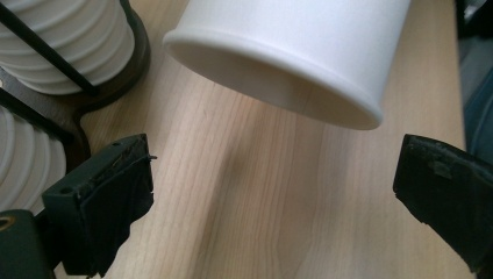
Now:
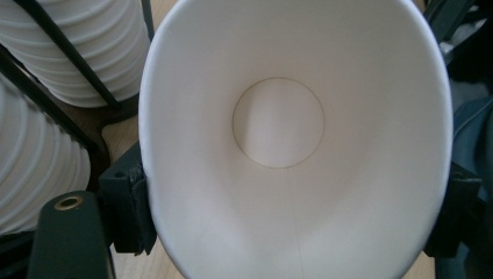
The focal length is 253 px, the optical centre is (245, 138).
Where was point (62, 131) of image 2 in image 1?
[19, 121]
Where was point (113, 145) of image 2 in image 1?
[93, 136]
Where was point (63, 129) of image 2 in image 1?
[21, 119]
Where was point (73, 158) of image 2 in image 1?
[39, 152]
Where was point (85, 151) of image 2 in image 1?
[58, 143]
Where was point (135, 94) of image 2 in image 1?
[114, 76]
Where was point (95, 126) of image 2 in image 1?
[71, 115]
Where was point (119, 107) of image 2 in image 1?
[96, 92]
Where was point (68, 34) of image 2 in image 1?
out of view
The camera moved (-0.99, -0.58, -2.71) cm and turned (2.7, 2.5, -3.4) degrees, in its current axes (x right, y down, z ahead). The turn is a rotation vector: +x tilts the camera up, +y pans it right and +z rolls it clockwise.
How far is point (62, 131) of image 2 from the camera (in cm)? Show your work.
Match in image 1: (19, 121)
Lens distortion: small
Corrected for the turn = (19, 121) rotated by (-2.7, -2.5, 3.4) degrees = (0, 118)
Shift in x = 0 − 62 = -62 px
Pixels from centre = 0 − 245 = -245 px
Depth = (focal length × move right − pixels from centre × move ahead) ÷ shift = (253 × (-0.99) − (-245) × (-2.71)) ÷ (-62) = (-250.47 − 663.95) ÷ (-62) = -914.42 ÷ (-62) = 14.7 cm
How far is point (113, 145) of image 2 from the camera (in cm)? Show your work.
Match in image 1: (93, 136)
Lens distortion: small
Corrected for the turn = (93, 136) rotated by (-2.7, -2.5, 3.4) degrees = (78, 138)
Shift in x = 78 − 113 = -35 px
Pixels from centre = 78 − 245 = -167 px
Depth = (focal length × move right − pixels from centre × move ahead) ÷ shift = (253 × (-0.99) − (-167) × (-2.71)) ÷ (-35) = (-250.47 − 452.57) ÷ (-35) = -703.04 ÷ (-35) = 20.1 cm
